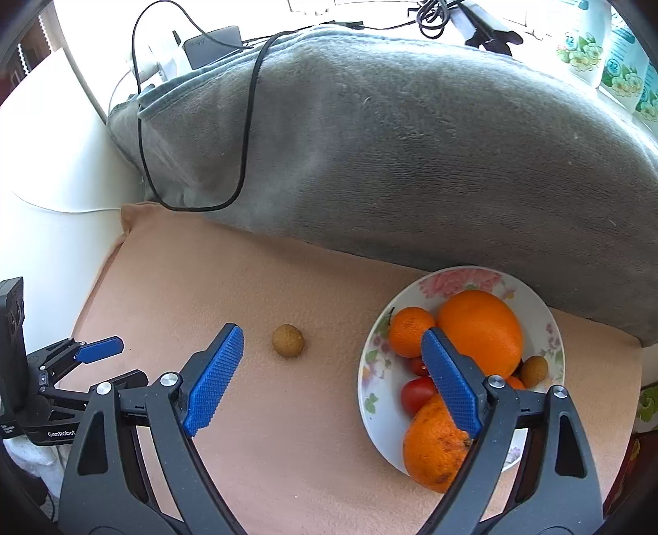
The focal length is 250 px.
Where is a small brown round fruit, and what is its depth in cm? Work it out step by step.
Location: (288, 340)
Opposite edges: (275, 329), (300, 354)
Span in the image = sqrt((300 - 275)^2 + (354 - 329)^2) = 35 px
Physical span: about 3.0 cm
Depth = focal length * physical span / span in the image = 250 * 3.0 / 35 = 21.4 cm
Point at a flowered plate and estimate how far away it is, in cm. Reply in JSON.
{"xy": [378, 411], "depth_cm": 15.6}
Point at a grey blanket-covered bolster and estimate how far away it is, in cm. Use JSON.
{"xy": [411, 156], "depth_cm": 11.1}
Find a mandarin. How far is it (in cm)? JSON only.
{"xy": [409, 331], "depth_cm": 15.6}
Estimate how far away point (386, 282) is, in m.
0.227
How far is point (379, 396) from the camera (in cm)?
16.3
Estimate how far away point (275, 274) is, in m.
0.256
